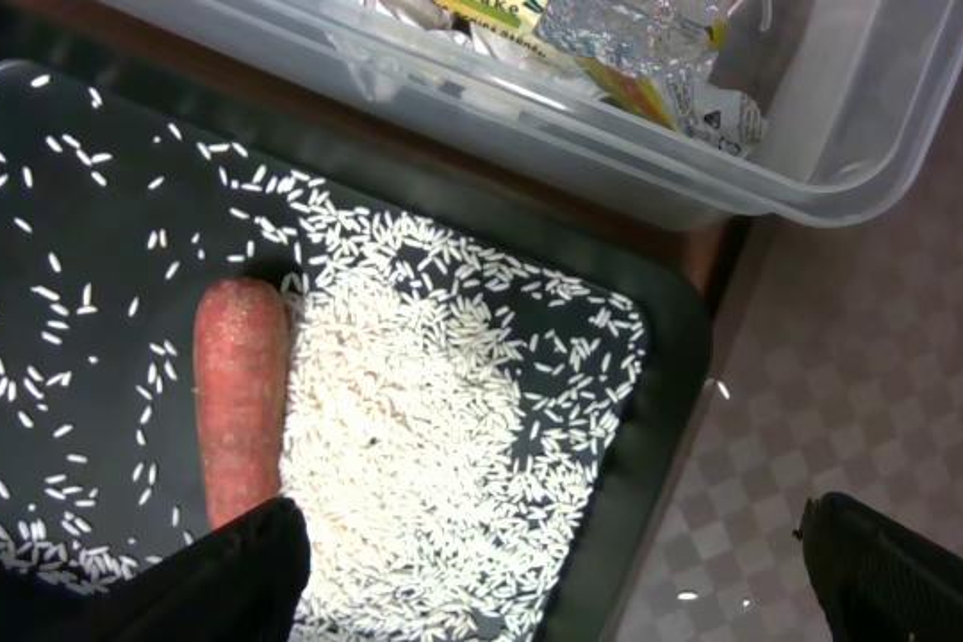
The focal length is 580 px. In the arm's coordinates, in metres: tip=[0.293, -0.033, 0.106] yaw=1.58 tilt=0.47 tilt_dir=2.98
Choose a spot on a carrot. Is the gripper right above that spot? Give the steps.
Carrot: at (239, 318)
Spot straight below the gripper: (520, 419)
Error right in the image ~ -0.088 m
Error up in the image ~ 0.035 m
Image right, in the arm's axes = (cos(yaw), sin(yaw)) = (cos(1.58), sin(1.58)) = (-0.009, 1.000)
Image up, in the arm's axes = (-sin(yaw), cos(yaw)) = (-1.000, -0.009)
Move = error right * image right + error up * image up = -0.088 * (-0.009, 1.000) + 0.035 * (-1.000, -0.009) = (-0.034, -0.088) m
New position = tip + move = (0.293, -0.033) + (-0.034, -0.088) = (0.259, -0.121) m
Length of the move = sqrt((-0.034)**2 + (-0.088)**2) = 0.094 m
Lined up (within 0.02 m)? 0.094 >= 0.02, so no
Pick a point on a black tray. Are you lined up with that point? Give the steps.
Black tray: at (15, 36)
Spot straight below the gripper: (520, 419)
Error right in the image ~ -0.171 m
Error up in the image ~ 0.129 m
Image right, in the arm's axes = (cos(yaw), sin(yaw)) = (cos(1.58), sin(1.58)) = (-0.009, 1.000)
Image up, in the arm's axes = (-sin(yaw), cos(yaw)) = (-1.000, -0.009)
Move = error right * image right + error up * image up = -0.171 * (-0.009, 1.000) + 0.129 * (-1.000, -0.009) = (-0.127, -0.172) m
New position = tip + move = (0.293, -0.033) + (-0.127, -0.172) = (0.166, -0.205) m
Length of the move = sqrt((-0.127)**2 + (-0.172)**2) = 0.214 m
Lined up (within 0.02 m)? 0.214 >= 0.02, so no
